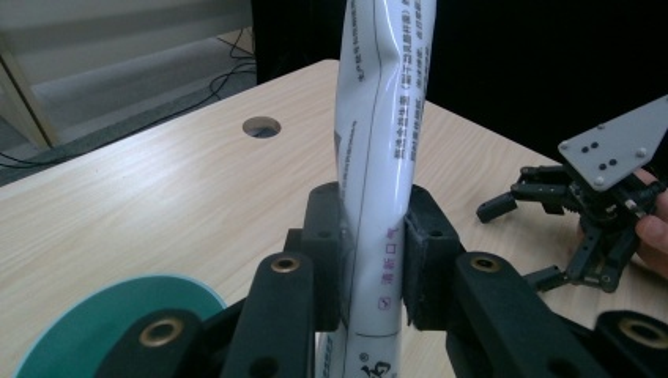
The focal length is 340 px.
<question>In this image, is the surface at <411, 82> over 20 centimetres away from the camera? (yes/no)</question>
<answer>no</answer>
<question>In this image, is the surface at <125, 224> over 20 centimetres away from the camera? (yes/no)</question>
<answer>yes</answer>
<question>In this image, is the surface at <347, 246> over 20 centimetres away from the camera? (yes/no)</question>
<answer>no</answer>
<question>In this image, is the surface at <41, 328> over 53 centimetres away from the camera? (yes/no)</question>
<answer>no</answer>
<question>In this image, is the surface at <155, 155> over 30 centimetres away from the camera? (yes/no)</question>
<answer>yes</answer>
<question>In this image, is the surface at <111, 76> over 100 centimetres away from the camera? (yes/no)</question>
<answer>yes</answer>
